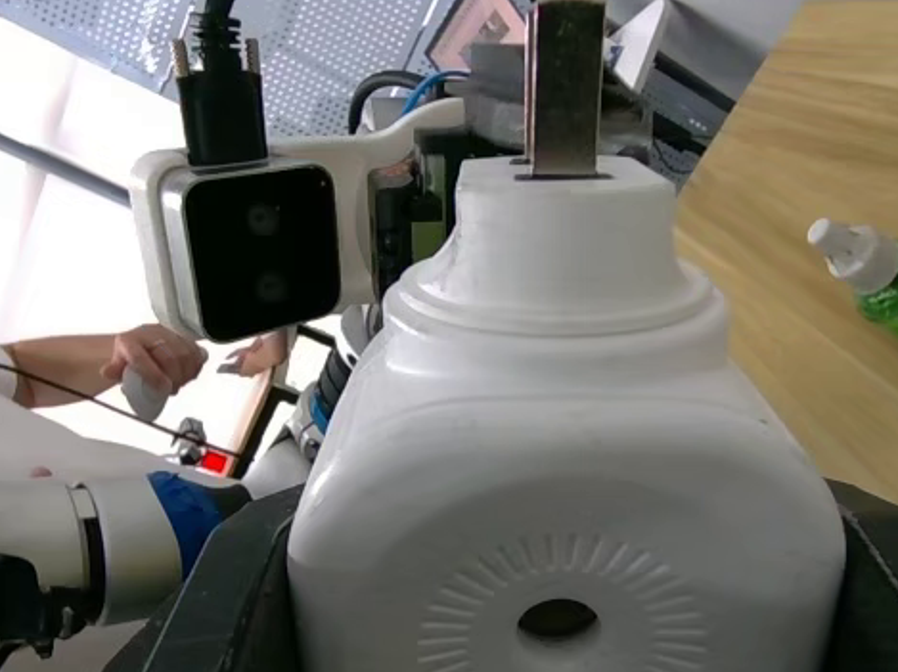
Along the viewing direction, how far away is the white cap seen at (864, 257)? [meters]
about 0.370 meters
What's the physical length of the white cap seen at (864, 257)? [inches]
about 1.9 inches
